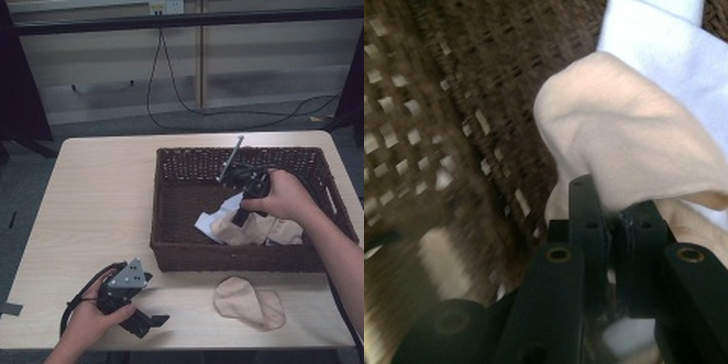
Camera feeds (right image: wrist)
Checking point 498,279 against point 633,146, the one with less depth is point 633,146.
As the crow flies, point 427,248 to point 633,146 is 8 cm.
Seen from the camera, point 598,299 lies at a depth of 8 cm.
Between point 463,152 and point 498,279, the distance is 6 cm.
